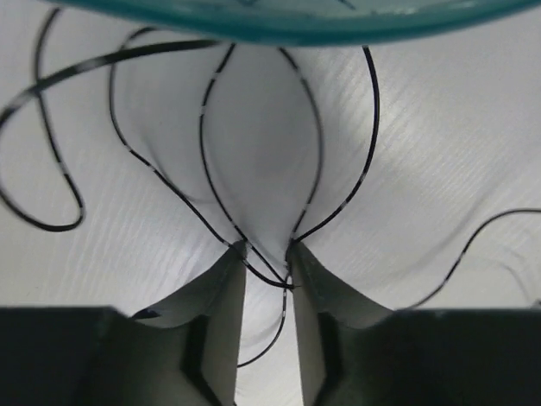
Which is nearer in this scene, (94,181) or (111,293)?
(94,181)

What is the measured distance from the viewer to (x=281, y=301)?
0.162 metres

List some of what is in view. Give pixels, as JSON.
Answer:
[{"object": "black strand", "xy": [265, 279]}]

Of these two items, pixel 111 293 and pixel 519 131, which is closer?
pixel 519 131

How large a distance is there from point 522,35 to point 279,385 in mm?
196

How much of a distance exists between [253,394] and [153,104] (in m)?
0.171

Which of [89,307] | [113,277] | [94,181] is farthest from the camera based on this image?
[113,277]

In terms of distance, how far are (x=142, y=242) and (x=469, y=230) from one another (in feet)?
0.463

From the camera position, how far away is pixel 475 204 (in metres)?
0.138

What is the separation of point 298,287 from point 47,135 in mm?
106

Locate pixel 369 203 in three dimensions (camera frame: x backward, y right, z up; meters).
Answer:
(-0.138, 0.040, 0.000)

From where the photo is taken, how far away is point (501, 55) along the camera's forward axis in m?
0.113

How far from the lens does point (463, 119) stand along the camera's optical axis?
123 mm

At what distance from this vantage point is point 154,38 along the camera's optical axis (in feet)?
0.359

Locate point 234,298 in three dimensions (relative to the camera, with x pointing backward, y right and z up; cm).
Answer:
(-10.3, -1.2, -2.9)

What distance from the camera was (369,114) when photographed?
121 mm

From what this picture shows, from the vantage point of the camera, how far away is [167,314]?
7.1 cm

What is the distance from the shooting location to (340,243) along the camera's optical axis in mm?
147
